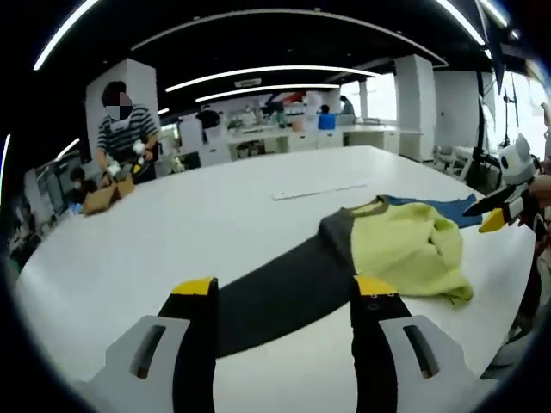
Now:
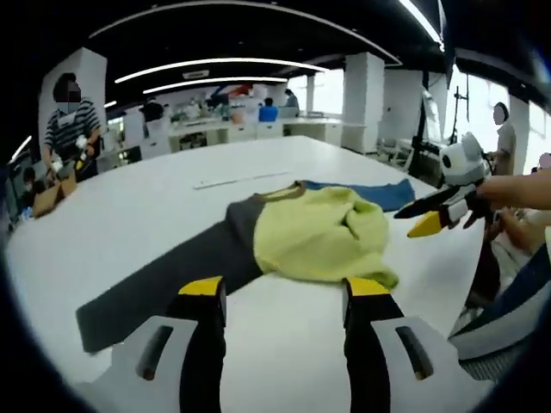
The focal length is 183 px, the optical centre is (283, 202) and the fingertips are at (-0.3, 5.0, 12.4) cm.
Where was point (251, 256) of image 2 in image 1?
[352, 272]
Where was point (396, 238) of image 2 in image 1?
[468, 254]
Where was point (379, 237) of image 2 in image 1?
[457, 252]
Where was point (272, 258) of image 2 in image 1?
[374, 274]
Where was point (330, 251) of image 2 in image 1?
[422, 267]
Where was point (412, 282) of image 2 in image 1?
[483, 295]
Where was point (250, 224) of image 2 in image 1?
[346, 240]
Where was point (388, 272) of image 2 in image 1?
[467, 286]
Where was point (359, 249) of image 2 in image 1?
[443, 265]
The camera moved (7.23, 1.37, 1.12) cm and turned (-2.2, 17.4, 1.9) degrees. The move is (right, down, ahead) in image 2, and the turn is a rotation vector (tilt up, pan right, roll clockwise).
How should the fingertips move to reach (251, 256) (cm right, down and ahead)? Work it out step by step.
In image 1: (352, 272)
Lens distortion: too large to triangulate
Estimated depth ≈ 25.5 cm
Right of the camera ≈ -4.6 cm
Down from the camera ≈ 7.9 cm
From the fingertips = (right, down, depth) - fingertips = (-4.6, 7.9, 25.5) - (-0.3, 5.0, 12.4) = (-4.3, 2.9, 13.1) cm
If I closed now, would that point be between the fingertips? no
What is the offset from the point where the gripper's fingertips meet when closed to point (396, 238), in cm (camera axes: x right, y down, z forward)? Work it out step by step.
In image 1: (468, 254)
Lens distortion: too large to triangulate
Estimated depth ≈ 28.7 cm
Right of the camera ≈ 20.9 cm
Down from the camera ≈ 6.7 cm
From the fingertips = (right, down, depth) - fingertips = (20.9, 6.7, 28.7) - (-0.3, 5.0, 12.4) = (21.2, 1.7, 16.3) cm
If I closed now, would that point be between the fingertips? no
